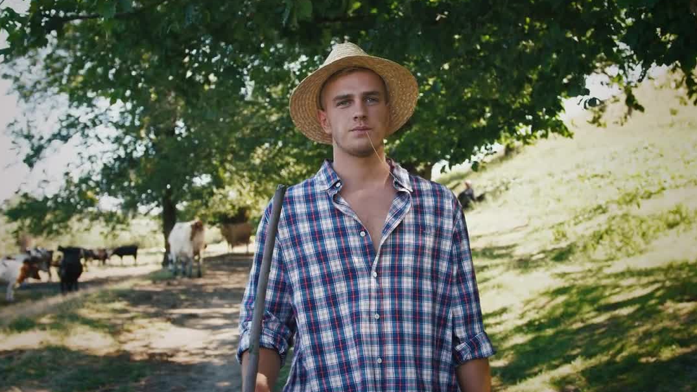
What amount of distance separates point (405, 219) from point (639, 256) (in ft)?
32.5

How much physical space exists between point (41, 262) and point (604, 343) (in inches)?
893

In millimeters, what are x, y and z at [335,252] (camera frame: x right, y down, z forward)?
(-50, 218, 2446)

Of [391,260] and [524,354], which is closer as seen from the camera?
[391,260]

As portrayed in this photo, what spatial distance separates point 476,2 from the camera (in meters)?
6.32

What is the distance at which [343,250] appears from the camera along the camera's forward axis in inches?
96.2

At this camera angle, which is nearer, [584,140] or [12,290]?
[12,290]

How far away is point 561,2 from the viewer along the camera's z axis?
235 inches

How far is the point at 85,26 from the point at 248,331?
6258 millimetres

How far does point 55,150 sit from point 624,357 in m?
21.4

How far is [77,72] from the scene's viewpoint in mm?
9562

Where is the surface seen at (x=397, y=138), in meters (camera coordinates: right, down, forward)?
(1.07, -1.25, 13.94)

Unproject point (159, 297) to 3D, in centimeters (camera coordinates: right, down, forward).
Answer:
(-506, 271, 1682)

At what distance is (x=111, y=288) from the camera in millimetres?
18530

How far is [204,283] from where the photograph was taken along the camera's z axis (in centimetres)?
2084

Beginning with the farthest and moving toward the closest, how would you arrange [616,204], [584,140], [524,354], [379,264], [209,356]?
[584,140]
[616,204]
[209,356]
[524,354]
[379,264]

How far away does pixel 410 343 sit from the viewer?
2354 mm

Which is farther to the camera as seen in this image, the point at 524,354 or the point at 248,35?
the point at 524,354

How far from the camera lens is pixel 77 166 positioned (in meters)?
24.2

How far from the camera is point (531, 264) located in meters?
14.5

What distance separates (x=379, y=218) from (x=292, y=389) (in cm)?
75

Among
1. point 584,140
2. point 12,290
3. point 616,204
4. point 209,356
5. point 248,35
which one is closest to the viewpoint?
point 248,35

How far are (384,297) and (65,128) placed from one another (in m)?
23.0
